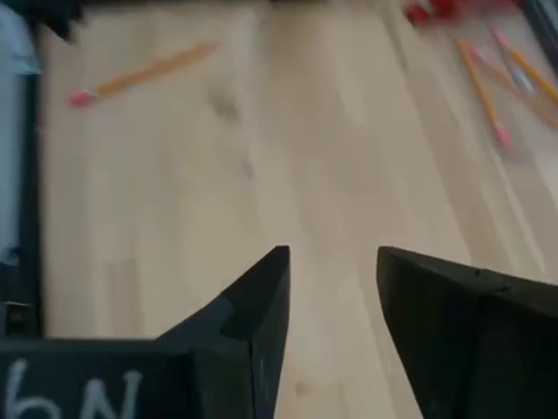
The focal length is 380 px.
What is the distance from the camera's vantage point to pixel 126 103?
481 millimetres

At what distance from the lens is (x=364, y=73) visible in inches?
20.77

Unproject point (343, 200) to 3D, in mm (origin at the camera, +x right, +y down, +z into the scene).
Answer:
(79, -11, 454)

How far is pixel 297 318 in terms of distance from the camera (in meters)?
0.40

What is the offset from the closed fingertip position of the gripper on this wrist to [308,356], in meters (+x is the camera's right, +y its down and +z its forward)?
(0.016, 0.134, 0.279)

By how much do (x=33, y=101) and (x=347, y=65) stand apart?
1.349ft

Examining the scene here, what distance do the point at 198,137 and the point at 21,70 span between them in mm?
240

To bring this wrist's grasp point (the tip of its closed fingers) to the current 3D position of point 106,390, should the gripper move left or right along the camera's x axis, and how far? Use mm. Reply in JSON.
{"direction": "left", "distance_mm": 31}

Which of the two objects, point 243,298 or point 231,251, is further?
point 231,251

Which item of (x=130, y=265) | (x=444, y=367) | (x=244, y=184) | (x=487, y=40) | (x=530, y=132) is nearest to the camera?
(x=444, y=367)

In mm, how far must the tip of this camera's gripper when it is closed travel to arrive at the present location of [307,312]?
309

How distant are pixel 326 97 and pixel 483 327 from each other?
0.48 metres

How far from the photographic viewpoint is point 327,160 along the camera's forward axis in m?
0.47

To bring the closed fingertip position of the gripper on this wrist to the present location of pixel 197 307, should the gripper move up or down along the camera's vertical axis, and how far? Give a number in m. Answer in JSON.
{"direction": "down", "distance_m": 0.085}

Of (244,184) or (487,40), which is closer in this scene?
(244,184)

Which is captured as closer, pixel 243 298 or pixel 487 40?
pixel 243 298

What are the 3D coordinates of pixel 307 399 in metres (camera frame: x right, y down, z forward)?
(0.029, 0.190, 0.373)

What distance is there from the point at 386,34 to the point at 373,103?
0.431 ft

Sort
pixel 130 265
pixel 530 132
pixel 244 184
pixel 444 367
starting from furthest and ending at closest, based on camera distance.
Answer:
1. pixel 530 132
2. pixel 244 184
3. pixel 130 265
4. pixel 444 367

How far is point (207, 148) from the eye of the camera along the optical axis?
0.47m

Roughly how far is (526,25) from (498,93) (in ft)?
0.53

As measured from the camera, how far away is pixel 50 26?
335mm

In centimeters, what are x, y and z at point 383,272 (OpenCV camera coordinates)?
(2.9, 1.7, 10.2)

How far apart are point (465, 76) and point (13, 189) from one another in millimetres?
610

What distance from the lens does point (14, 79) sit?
48.0 cm

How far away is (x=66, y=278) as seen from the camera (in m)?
0.40

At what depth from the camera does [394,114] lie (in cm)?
50.6
